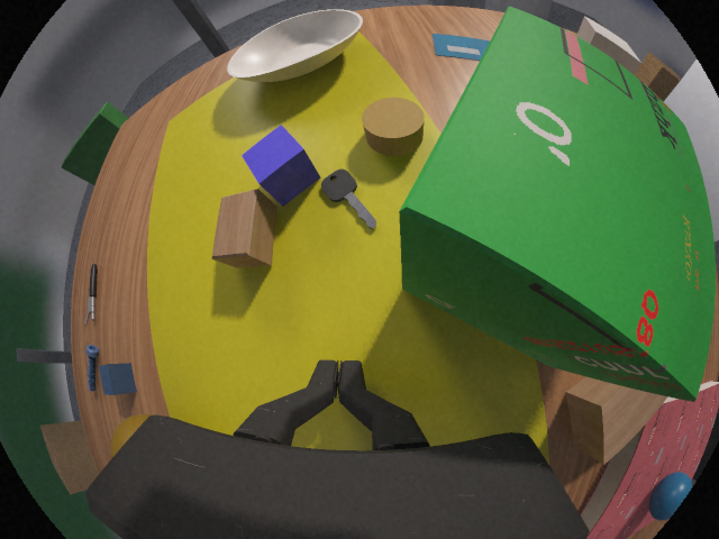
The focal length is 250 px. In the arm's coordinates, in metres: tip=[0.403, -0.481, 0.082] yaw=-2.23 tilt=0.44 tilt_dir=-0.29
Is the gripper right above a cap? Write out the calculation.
Cap: pixel (393, 126)
Going straight down, the gripper lands at: (343, 365)
Offset right in the picture ~ 0.032 m
Offset up in the picture ~ 0.131 m
Picture right, in the arm's axes = (cos(yaw), sin(yaw)) = (cos(-2.23), sin(-2.23)) = (-0.612, -0.790)
Picture up, in the arm's axes = (-sin(yaw), cos(yaw)) = (0.790, -0.612)
Move = offset right * picture right + offset up * picture up = 0.032 * (-0.612, -0.790) + 0.131 * (0.790, -0.612) = (0.084, -0.105) m
New position = tip + move = (0.403, -0.481) + (0.084, -0.105) = (0.487, -0.586) m
Length of the move = sqrt(0.084**2 + (-0.105)**2) = 0.134 m
Lined up (within 0.02 m)? 0.134 >= 0.02, so no
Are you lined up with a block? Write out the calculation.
Block: pixel (245, 230)
Going straight down, the gripper lands at: (343, 365)
Offset right in the picture ~ -0.046 m
Offset up in the picture ~ 0.068 m
Picture right, in the arm's axes = (cos(yaw), sin(yaw)) = (cos(-2.23), sin(-2.23)) = (-0.612, -0.790)
Picture up, in the arm's axes = (-sin(yaw), cos(yaw)) = (0.790, -0.612)
Move = offset right * picture right + offset up * picture up = -0.046 * (-0.612, -0.790) + 0.068 * (0.790, -0.612) = (0.082, -0.005) m
New position = tip + move = (0.403, -0.481) + (0.082, -0.005) = (0.485, -0.486) m
Length of the move = sqrt(0.082**2 + (-0.005)**2) = 0.082 m
Lined up (within 0.02 m)? 0.082 >= 0.02, so no
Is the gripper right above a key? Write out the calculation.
Key: pixel (346, 192)
Going straight down, the gripper lands at: (343, 365)
Offset right in the picture ~ 0.001 m
Offset up in the picture ~ 0.096 m
Picture right, in the arm's axes = (cos(yaw), sin(yaw)) = (cos(-2.23), sin(-2.23)) = (-0.612, -0.790)
Picture up, in the arm's axes = (-sin(yaw), cos(yaw)) = (0.790, -0.612)
Move = offset right * picture right + offset up * picture up = 0.001 * (-0.612, -0.790) + 0.096 * (0.790, -0.612) = (0.075, -0.060) m
New position = tip + move = (0.403, -0.481) + (0.075, -0.060) = (0.478, -0.541) m
Length of the move = sqrt(0.075**2 + (-0.060)**2) = 0.096 m
Lined up (within 0.02 m)? 0.096 >= 0.02, so no
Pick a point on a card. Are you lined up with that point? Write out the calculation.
Card: pixel (460, 46)
Going straight down, the gripper lands at: (343, 365)
Offset right in the picture ~ 0.107 m
Offset up in the picture ~ 0.270 m
Picture right, in the arm's axes = (cos(yaw), sin(yaw)) = (cos(-2.23), sin(-2.23)) = (-0.612, -0.790)
Picture up, in the arm's axes = (-sin(yaw), cos(yaw)) = (0.790, -0.612)
Move = offset right * picture right + offset up * picture up = 0.107 * (-0.612, -0.790) + 0.270 * (0.790, -0.612) = (0.148, -0.250) m
New position = tip + move = (0.403, -0.481) + (0.148, -0.250) = (0.551, -0.731) m
Length of the move = sqrt(0.148**2 + (-0.250)**2) = 0.291 m
Lined up (within 0.02 m)? 0.291 >= 0.02, so no
